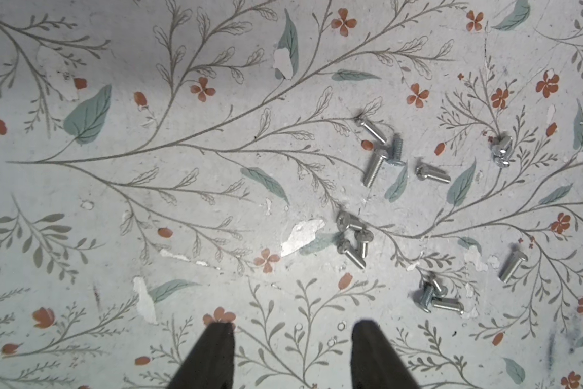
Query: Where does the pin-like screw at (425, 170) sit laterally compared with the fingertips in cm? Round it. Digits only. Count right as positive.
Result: +8
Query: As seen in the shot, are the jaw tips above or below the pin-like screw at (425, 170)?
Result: Below.
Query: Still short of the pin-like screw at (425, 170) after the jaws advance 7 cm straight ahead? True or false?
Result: True.
